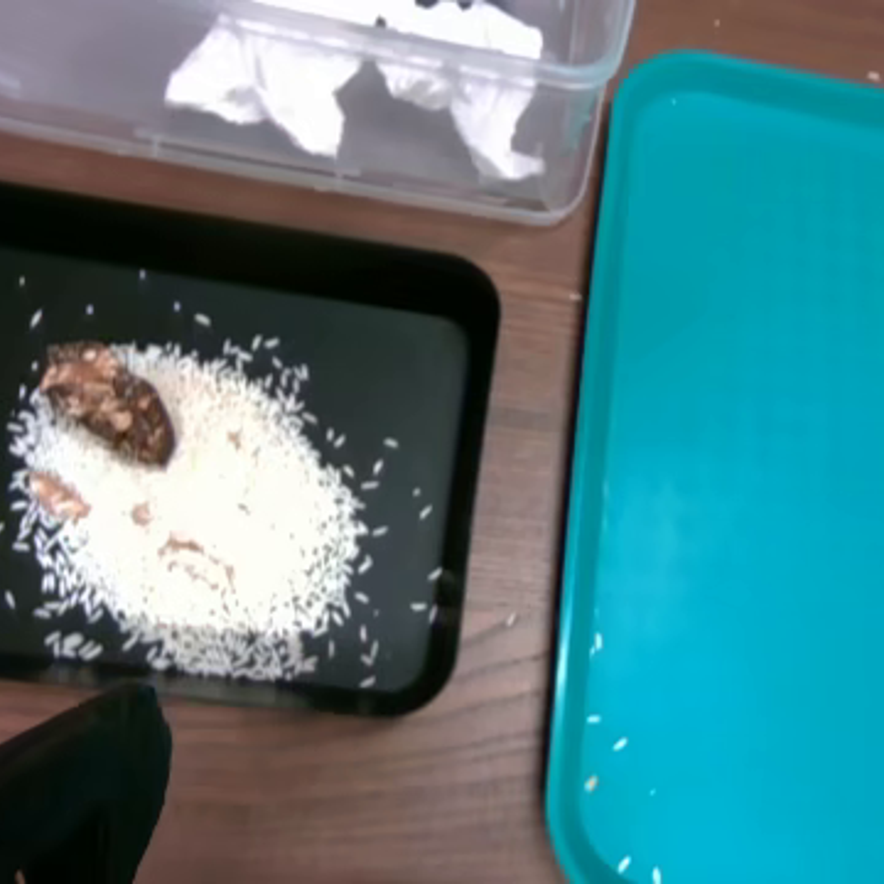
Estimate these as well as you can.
- In this wrist photo, which way must the small brown food scrap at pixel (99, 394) be shifted sideways to sit at the horizontal centre?
- right
- Is the width of the small brown food scrap over 0.01 m? (Y/N)
- Y
